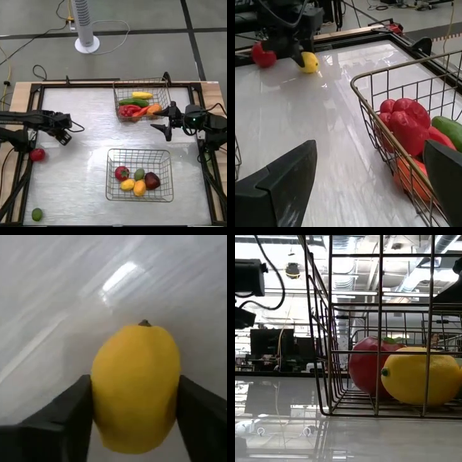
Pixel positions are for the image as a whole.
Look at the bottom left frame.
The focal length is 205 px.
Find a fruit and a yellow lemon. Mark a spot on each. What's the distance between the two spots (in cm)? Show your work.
Fruit: at (100, 393), depth: about 9.0 cm
Yellow lemon: at (135, 386), depth: about 8.7 cm
Offset in the image plane: about 1.5 cm
Depth offset = 9.0 - 8.7 = 0.3 cm
Distance = sqrt(offset in the image plane^2 + depth offset^2) = sqrt(1.5^2 + 0.3^2) = 1.5 cm
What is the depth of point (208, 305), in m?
0.127
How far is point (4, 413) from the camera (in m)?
0.152
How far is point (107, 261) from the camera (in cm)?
12.8
